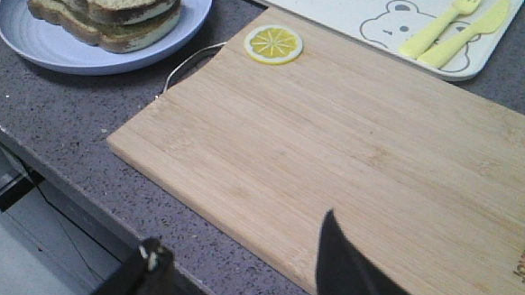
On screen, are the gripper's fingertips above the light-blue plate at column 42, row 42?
No

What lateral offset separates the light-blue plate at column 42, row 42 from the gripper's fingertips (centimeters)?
Left 20.4 cm

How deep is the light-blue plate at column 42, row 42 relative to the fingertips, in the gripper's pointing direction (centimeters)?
Approx. 37.4 cm

